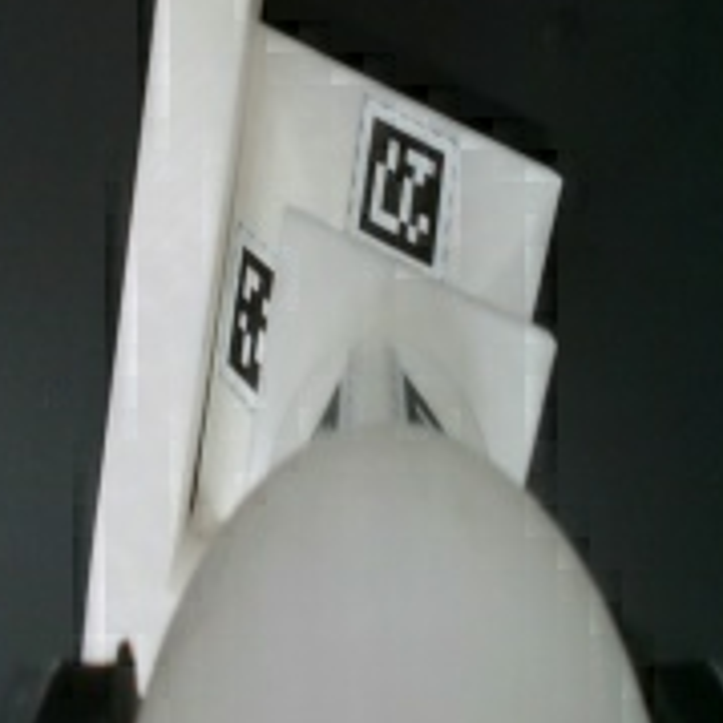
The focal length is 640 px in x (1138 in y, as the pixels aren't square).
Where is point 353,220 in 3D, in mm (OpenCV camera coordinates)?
(-2, -20, 163)

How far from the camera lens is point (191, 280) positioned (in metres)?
0.157

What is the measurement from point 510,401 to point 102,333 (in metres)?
0.122

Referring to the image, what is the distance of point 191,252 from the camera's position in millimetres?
156

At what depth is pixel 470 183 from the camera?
172 mm

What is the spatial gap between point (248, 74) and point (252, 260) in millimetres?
29

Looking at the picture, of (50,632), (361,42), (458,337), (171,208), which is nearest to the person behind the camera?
(458,337)

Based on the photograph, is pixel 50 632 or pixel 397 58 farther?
pixel 50 632

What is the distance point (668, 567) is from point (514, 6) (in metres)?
0.111

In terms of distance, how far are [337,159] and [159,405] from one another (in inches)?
2.30

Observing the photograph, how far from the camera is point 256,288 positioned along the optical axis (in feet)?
0.577

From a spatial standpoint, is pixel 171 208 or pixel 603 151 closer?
pixel 171 208

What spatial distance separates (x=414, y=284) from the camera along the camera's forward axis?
0.124m

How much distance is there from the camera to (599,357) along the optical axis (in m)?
0.195

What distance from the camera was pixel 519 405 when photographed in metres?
0.129

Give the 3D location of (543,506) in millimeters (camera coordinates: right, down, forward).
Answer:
(57, 26, 202)

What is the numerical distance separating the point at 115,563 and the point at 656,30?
16.9cm

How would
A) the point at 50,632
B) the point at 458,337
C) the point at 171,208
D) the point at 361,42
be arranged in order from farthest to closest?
the point at 50,632
the point at 361,42
the point at 171,208
the point at 458,337

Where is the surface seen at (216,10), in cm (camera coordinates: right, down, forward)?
(-3.3, -4.5, 14.5)

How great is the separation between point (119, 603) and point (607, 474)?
0.480 ft

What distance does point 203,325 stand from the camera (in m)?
0.161

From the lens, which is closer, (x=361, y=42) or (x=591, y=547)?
(x=361, y=42)

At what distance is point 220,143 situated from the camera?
0.496 ft
